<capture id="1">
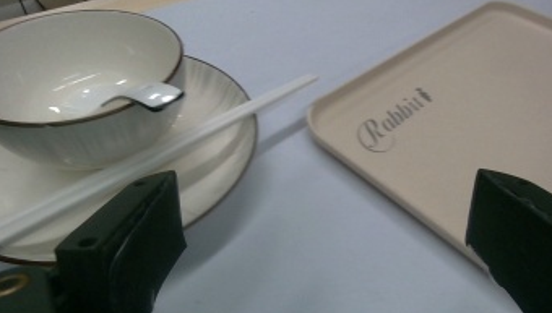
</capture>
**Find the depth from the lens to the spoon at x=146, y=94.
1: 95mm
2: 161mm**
2: 161mm

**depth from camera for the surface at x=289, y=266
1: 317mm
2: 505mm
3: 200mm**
3: 200mm

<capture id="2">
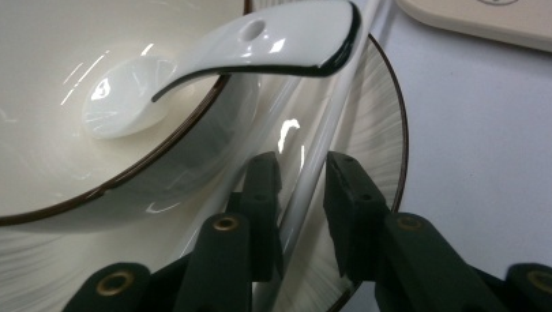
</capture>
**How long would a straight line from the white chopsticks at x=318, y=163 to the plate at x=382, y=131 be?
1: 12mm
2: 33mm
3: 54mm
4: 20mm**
2: 33mm

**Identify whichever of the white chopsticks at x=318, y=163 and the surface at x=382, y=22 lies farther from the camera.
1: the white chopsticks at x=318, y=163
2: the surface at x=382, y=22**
2: the surface at x=382, y=22

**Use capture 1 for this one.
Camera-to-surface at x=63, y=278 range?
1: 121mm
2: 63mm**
2: 63mm

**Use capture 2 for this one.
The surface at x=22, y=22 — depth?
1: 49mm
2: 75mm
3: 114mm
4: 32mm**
3: 114mm

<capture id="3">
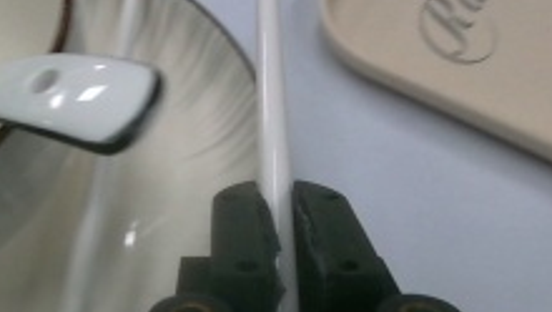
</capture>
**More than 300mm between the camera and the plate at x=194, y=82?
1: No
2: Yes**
1: No

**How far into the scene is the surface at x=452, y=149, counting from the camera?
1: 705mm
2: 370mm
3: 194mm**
3: 194mm

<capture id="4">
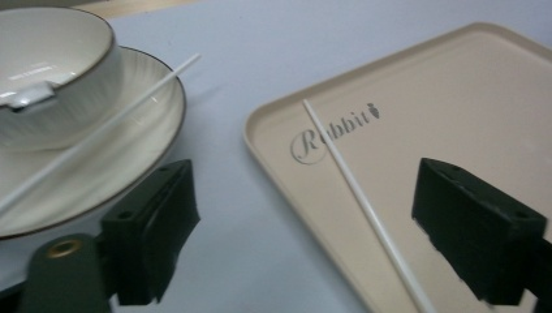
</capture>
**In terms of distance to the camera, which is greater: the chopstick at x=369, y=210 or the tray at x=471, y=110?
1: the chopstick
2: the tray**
2: the tray

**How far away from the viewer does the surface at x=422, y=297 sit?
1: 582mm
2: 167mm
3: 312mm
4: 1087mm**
2: 167mm

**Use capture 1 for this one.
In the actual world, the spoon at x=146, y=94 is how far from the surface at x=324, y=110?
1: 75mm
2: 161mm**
2: 161mm

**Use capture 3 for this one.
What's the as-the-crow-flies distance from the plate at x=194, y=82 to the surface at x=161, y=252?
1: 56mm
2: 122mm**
1: 56mm

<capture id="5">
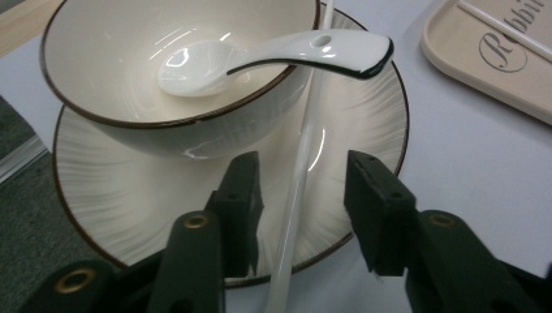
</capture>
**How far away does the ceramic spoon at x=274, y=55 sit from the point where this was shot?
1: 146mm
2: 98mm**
2: 98mm

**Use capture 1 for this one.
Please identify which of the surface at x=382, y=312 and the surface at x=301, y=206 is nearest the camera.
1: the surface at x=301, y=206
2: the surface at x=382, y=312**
2: the surface at x=382, y=312

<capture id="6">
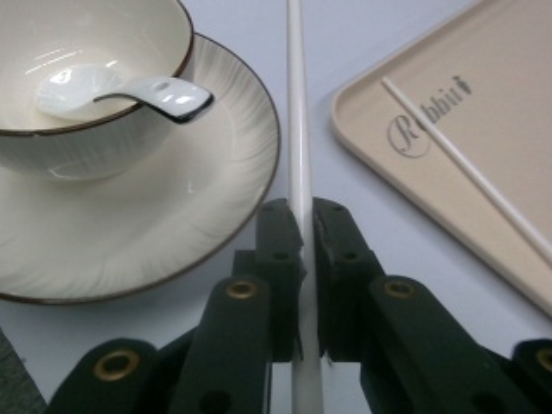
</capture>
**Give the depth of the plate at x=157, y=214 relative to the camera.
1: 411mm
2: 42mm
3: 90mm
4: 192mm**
4: 192mm

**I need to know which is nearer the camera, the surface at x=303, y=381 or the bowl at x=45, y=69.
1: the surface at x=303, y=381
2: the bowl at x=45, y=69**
1: the surface at x=303, y=381

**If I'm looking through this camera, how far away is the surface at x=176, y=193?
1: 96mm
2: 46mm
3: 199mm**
3: 199mm

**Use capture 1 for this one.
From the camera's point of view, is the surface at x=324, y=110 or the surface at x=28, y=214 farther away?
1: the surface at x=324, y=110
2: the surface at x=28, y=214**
1: the surface at x=324, y=110

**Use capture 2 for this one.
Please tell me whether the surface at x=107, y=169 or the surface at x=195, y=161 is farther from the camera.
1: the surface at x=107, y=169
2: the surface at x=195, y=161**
1: the surface at x=107, y=169

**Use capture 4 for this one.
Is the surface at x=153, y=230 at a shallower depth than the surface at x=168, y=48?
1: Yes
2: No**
1: Yes

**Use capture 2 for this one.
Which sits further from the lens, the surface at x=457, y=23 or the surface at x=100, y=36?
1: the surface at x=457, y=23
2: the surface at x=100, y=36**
1: the surface at x=457, y=23

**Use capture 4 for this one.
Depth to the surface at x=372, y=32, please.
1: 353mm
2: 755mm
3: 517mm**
1: 353mm

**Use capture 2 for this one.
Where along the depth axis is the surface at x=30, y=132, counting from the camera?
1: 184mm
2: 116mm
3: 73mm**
2: 116mm

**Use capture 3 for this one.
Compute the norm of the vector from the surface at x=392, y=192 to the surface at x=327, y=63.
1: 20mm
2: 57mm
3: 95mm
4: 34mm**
2: 57mm

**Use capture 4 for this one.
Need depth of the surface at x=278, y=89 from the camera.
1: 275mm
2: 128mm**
1: 275mm

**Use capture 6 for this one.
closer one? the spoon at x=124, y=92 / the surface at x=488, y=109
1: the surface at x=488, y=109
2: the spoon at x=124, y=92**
2: the spoon at x=124, y=92

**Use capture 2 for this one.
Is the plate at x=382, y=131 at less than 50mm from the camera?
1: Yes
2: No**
2: No

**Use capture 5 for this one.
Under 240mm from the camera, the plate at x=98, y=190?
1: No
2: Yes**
2: Yes

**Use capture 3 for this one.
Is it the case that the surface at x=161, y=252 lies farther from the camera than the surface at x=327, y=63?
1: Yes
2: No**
2: No

